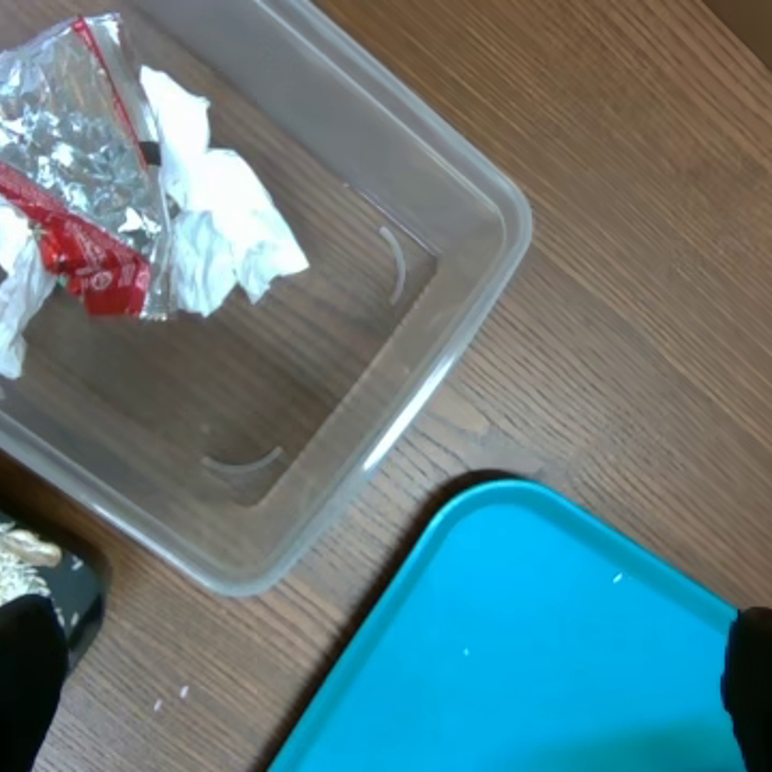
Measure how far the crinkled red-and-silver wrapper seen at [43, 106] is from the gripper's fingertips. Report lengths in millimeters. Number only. 265
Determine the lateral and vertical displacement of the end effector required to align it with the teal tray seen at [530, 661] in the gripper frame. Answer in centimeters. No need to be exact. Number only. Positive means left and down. -7, 22
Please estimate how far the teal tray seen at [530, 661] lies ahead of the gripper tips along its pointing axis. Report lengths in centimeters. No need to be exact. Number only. 19
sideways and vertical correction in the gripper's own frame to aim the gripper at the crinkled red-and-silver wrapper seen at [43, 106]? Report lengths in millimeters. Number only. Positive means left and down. 139, -52
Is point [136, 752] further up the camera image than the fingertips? no
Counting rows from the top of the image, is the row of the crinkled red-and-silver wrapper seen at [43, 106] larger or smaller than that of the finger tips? smaller
